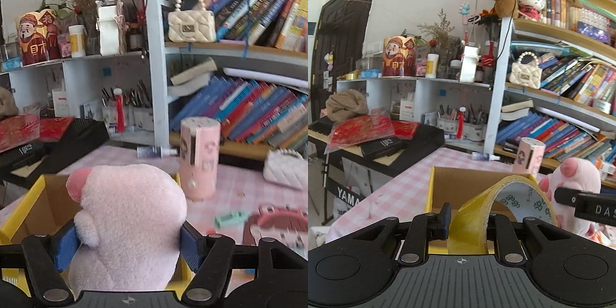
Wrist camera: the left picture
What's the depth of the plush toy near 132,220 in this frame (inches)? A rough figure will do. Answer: Estimated at 4 in.
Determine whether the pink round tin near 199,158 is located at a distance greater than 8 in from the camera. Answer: yes
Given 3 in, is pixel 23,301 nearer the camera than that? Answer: yes
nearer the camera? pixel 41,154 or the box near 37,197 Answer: The box near 37,197 is closest.
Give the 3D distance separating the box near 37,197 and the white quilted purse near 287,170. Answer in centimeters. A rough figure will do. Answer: It's about 54 cm.
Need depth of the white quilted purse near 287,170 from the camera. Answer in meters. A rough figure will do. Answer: Close to 0.52 m.
